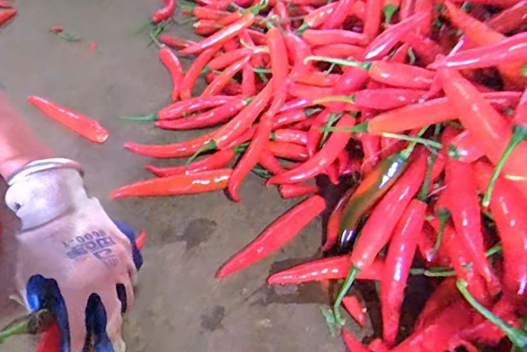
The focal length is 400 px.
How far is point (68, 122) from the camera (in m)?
0.529
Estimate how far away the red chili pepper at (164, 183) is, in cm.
46.2
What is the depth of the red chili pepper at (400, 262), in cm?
35.0
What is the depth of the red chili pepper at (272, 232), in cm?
41.3
